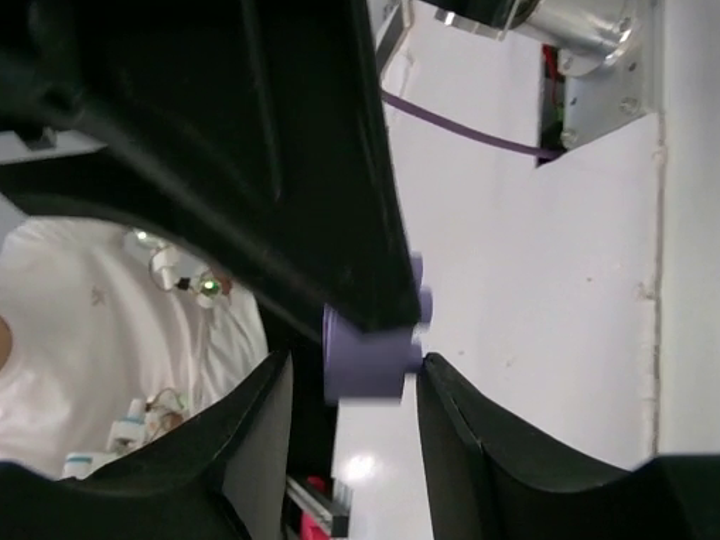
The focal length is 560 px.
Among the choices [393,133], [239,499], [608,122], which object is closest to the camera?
[239,499]

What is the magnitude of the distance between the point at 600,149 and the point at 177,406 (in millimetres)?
820

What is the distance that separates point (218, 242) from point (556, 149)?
379mm

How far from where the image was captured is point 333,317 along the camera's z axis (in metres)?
0.121

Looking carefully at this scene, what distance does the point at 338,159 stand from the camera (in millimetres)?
117

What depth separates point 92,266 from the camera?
98.3 cm

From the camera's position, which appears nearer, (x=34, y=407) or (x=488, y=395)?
(x=488, y=395)

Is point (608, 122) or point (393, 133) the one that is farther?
point (393, 133)

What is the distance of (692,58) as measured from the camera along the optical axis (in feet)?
1.165

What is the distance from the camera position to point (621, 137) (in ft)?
1.299

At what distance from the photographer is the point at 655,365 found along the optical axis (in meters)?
0.342

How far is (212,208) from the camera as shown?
111mm

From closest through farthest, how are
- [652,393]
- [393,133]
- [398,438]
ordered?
1. [652,393]
2. [398,438]
3. [393,133]

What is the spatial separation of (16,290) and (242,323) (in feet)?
1.256

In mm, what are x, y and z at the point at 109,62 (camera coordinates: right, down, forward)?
(-51, -42, 114)

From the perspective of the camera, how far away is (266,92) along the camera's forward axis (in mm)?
115

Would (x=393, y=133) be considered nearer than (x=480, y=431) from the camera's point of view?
No

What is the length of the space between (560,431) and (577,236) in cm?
14.7

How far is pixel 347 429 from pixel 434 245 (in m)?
0.348

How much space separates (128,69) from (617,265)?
0.351m

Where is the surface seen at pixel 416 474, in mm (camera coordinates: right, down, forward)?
(62, 226, 609)

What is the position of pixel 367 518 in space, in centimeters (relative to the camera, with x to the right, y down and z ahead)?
(0.9, 32.6, 72.0)

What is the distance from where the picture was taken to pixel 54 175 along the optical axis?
16.4cm
